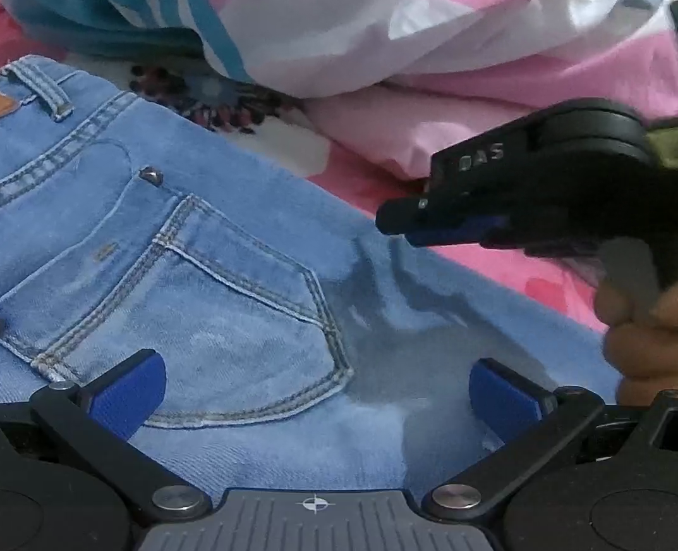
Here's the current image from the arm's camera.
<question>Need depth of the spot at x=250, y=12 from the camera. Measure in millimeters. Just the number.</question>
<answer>242</answer>
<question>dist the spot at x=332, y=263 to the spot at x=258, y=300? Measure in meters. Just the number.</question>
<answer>0.052</answer>
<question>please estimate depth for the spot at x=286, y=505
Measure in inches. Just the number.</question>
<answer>2.4</answer>
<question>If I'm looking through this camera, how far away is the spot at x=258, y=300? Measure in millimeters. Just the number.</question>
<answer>191</answer>
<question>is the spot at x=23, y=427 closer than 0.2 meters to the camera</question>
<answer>yes</answer>
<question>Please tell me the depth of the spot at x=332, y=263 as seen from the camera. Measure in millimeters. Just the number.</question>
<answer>231</answer>
